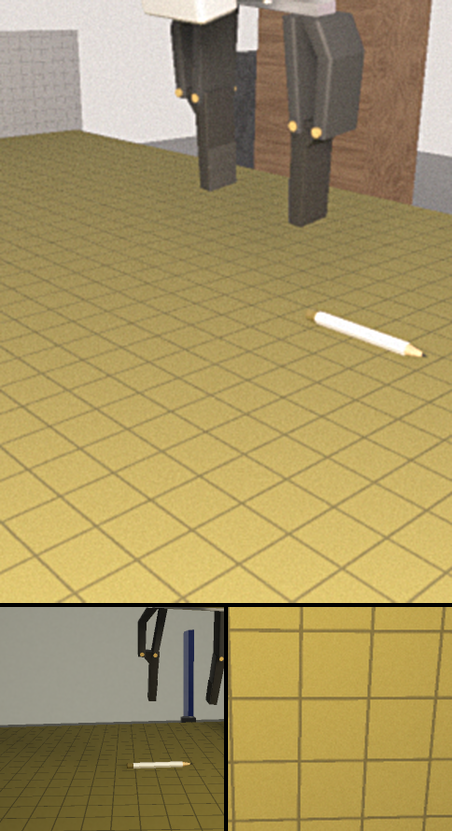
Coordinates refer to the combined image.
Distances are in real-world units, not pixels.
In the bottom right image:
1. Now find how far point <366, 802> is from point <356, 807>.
It's about 0.6 cm.
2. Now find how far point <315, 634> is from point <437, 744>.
It's about 8.1 cm.
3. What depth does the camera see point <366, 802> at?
The depth is 26.1 cm.
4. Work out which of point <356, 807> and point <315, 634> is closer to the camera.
Point <315, 634>.
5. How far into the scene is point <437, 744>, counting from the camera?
Roughly 25.3 cm.
